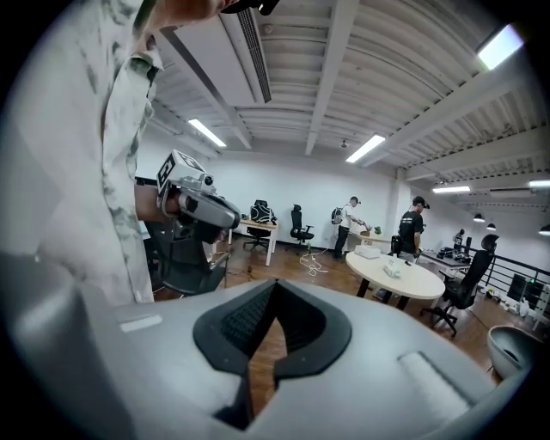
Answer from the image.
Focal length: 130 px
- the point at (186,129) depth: 2.29 m
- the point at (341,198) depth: 3.41 m
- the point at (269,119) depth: 2.44 m
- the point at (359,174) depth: 3.28 m
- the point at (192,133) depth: 2.36 m
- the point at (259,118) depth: 2.40 m
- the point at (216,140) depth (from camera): 2.49 m
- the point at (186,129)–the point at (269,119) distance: 1.91 m
